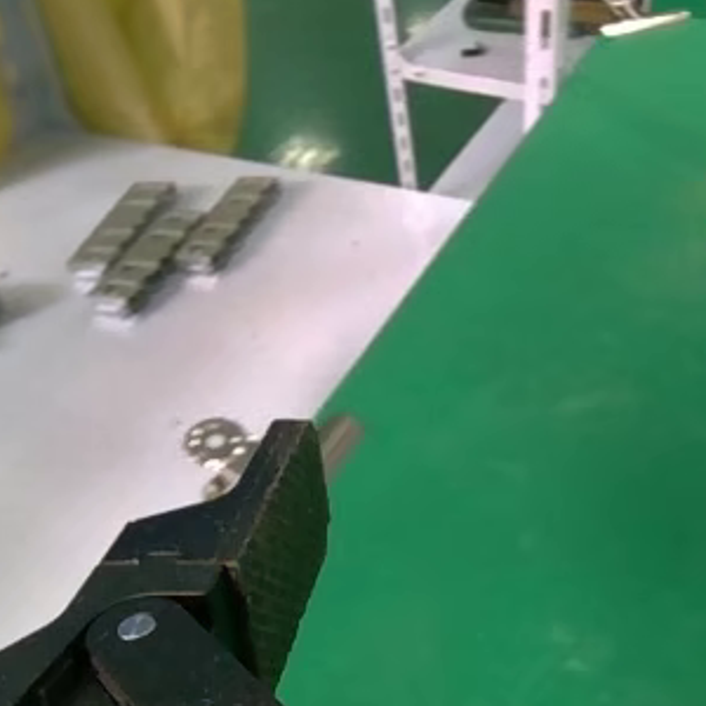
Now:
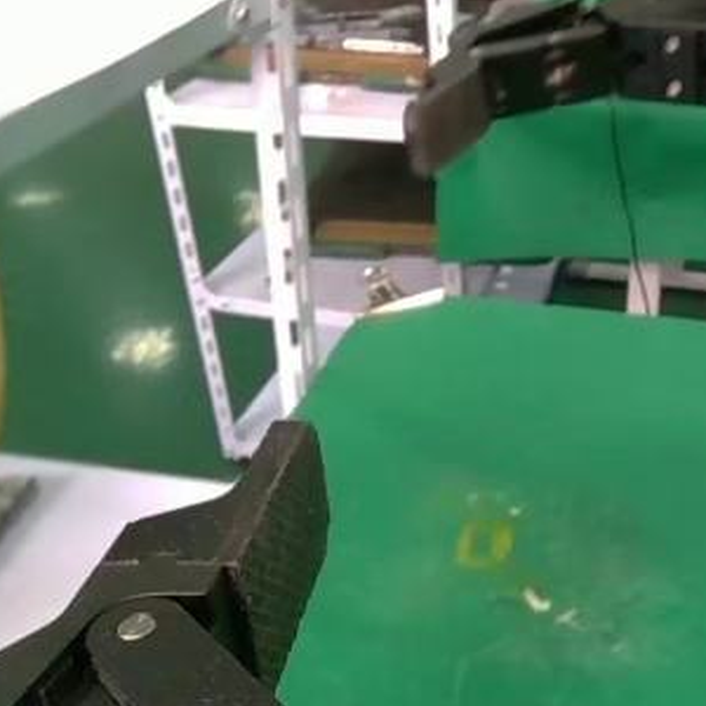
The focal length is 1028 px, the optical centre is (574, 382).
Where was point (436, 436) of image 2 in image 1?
[690, 139]
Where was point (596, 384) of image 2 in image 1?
out of view
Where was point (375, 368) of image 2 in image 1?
[622, 80]
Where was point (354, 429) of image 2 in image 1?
[602, 133]
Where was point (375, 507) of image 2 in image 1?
[632, 199]
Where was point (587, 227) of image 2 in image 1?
out of view
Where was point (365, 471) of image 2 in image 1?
[619, 167]
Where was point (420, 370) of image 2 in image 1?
[668, 79]
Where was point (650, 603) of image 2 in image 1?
out of view
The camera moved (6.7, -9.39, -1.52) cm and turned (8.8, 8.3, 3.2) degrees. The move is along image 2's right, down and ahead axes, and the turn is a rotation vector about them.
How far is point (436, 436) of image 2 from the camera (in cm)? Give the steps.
In image 1: (690, 139)
Lens distortion: small
With the camera's turn undone = (690, 139) rotated by (-8.8, -8.3, -3.2) degrees = (530, 300)
Disparity in y = 300 - 436 = -136 px
Pixels from centre = 300 - 382 = -82 px
Depth = (focal length * move down - pixels from centre * move ahead) / disparity = (1028 * (-9.39) - (-82) * (-1.52)) / (-136) = (-9652.92 - 124.64) / (-136) = -9777.56 / (-136) = 71.9 cm
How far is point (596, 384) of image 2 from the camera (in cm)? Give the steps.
In image 1: out of view, so can't triangulate
Depth by eye ~ 77.7 cm
